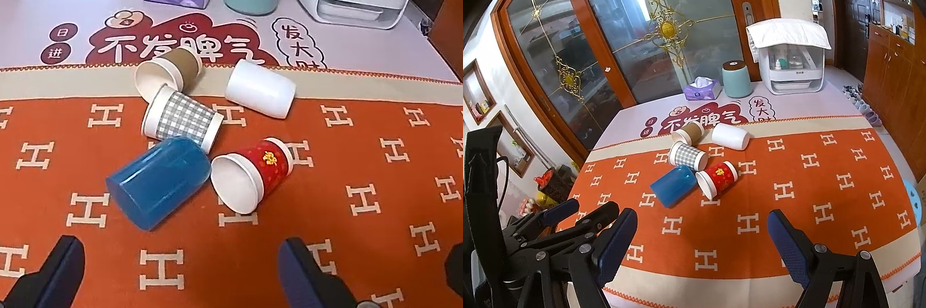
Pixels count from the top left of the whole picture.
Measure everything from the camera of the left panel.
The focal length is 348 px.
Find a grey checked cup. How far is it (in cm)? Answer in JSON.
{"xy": [181, 118], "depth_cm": 42.7}
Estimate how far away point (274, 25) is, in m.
0.685
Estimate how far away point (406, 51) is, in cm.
67.8
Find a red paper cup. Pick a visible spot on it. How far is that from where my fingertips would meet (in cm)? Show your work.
Where the fingertips would meet: at (182, 238), depth ≈ 13.1 cm
Red paper cup: at (253, 172), depth ≈ 37.0 cm
Ahead = object depth − fingertip depth = 37.0 − 13.1 = 23.9 cm
Right of the fingertips ≈ 7.6 cm
Down from the fingertips ≈ -0.8 cm
Straight-line distance = √(ahead² + right² + down²) = √(23.9² + 7.6² + (-0.8)²) = 25.1 cm
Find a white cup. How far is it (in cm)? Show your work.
Location: (259, 88)
Edge pixels: (229, 77), (292, 102)
Size in the image = √((292 − 229)² + (102 − 77)²) = 68 px
Actual size ≈ 9.7 cm
Distance = focal length × actual size / size in the image = 348 × 9.7 / 68 = 49.6 cm
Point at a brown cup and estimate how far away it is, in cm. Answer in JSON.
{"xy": [168, 71], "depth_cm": 46.5}
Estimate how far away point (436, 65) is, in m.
0.659
